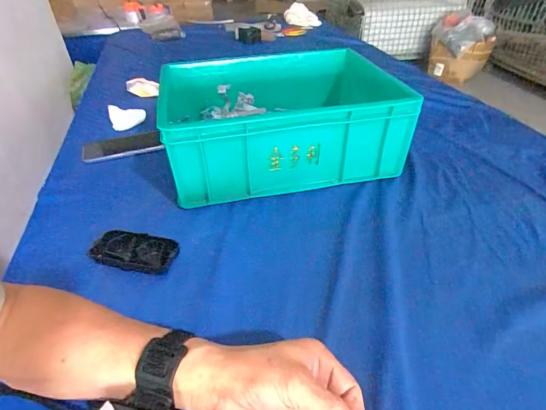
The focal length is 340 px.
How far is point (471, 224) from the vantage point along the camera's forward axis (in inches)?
20.40

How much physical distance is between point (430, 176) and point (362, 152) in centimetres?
14.6

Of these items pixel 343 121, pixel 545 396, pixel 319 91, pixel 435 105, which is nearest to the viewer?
pixel 545 396

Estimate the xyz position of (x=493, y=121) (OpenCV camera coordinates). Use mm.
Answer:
(510, -192, 790)

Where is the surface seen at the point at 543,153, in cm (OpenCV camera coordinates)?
(51.9, -10.0, 65.7)

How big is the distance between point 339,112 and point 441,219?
0.228 metres

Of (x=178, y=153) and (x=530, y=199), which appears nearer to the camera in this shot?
(x=178, y=153)

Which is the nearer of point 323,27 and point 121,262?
point 121,262

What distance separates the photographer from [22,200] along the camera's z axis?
1140 mm

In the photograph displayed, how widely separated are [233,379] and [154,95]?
882 mm

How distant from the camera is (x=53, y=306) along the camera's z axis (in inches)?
13.11

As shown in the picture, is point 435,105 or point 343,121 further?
point 435,105

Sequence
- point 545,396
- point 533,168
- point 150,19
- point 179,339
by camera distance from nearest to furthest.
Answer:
point 179,339 < point 545,396 < point 533,168 < point 150,19

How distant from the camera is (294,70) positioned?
75.2 cm

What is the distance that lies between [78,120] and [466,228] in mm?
1400

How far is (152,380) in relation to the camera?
0.280 meters

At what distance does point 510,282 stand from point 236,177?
0.403 m

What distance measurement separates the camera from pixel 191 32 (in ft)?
4.999

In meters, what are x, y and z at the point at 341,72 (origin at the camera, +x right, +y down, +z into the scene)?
(0.153, -0.295, 0.761)

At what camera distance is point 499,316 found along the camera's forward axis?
410 mm

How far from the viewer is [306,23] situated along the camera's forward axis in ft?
5.481

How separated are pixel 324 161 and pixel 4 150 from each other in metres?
1.086

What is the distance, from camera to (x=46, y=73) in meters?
1.324
